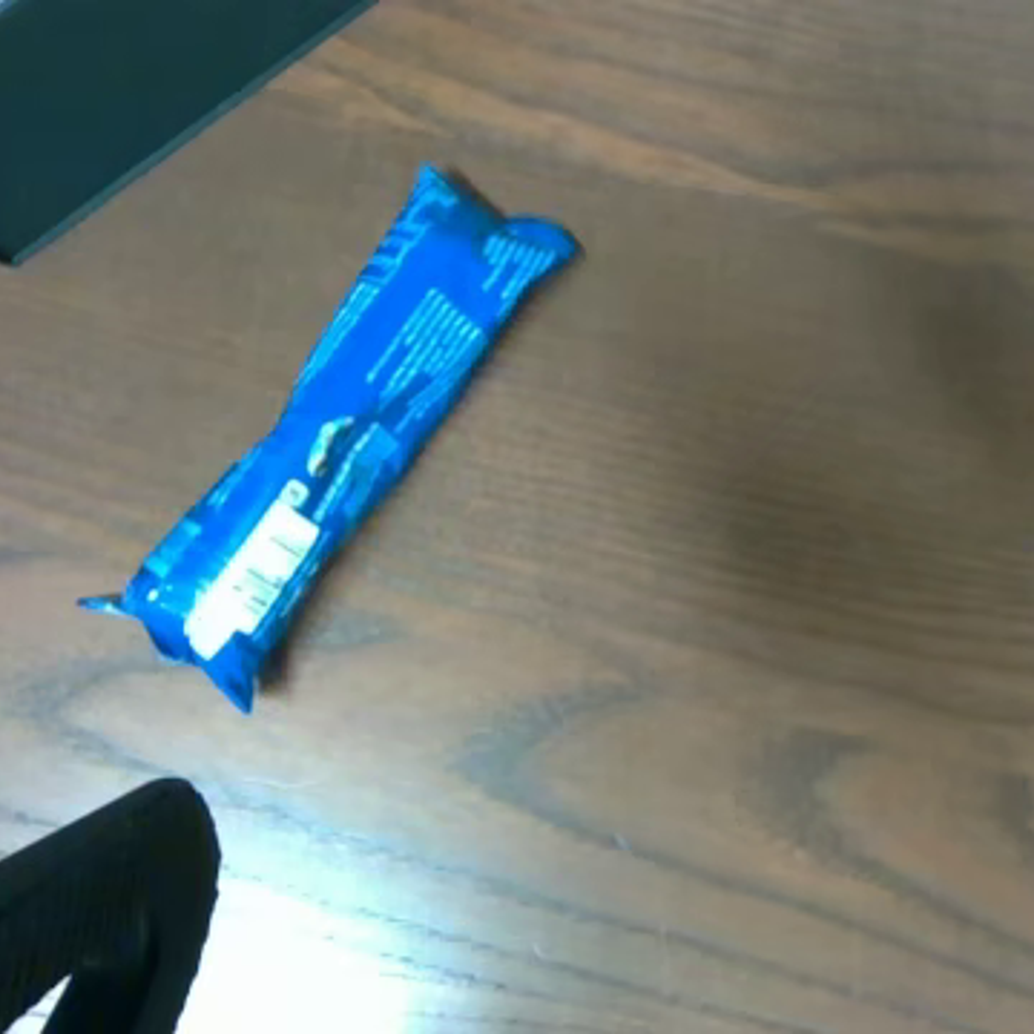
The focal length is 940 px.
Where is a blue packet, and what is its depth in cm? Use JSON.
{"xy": [460, 259], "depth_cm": 28.6}
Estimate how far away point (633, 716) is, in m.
0.303
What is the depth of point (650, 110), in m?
0.354
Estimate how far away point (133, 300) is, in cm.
32.0
